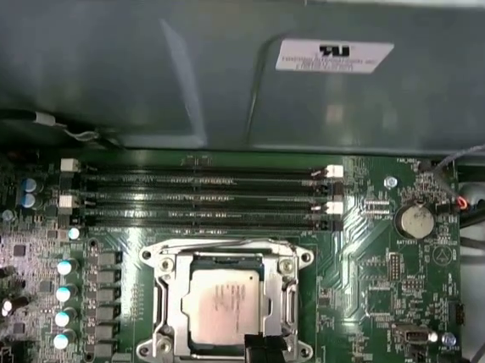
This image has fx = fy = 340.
the coin battery width, estimated	2.3 centimeters
the coin battery at (415, 222) to the cpu cover at (287, 303) dist	9.0 centimeters
the cpu cover depth from viewpoint	19.3 centimeters
depth reading for the coin battery	19.8 centimeters
